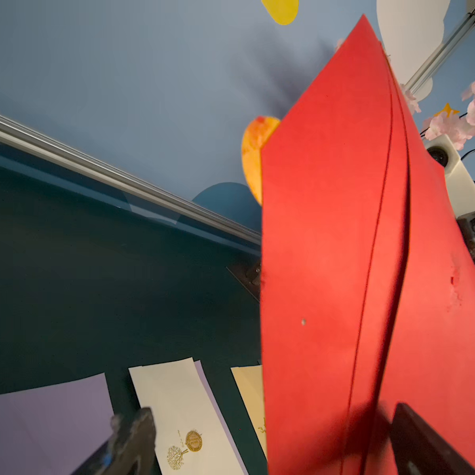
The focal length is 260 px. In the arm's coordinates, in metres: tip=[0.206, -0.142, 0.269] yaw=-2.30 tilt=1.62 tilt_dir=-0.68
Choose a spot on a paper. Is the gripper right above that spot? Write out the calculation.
Paper: at (351, 246)
Where the gripper would land: (273, 409)
Error right in the picture ≈ -0.012 m, ignoring height (the point only appears right of the landing spot because of the viewpoint)
Error up in the picture ≈ 0.018 m
Picture right, in the arm's axes = (cos(yaw), sin(yaw)) = (cos(-2.30), sin(-2.30)) = (-0.666, -0.746)
Picture up, in the arm's axes = (-sin(yaw), cos(yaw)) = (0.746, -0.666)
Move = error right × picture right + error up × picture up = -0.012 × (-0.666, -0.746) + 0.018 × (0.746, -0.666) = (0.021, -0.003) m
Target = tip + move = (0.206, -0.142) + (0.021, -0.003) = (0.227, -0.145) m
Distance to move = √(0.021² + (-0.003)²) = 0.021 m
Lined up (within 0.02 m)? 0.021 ≥ 0.02, so no
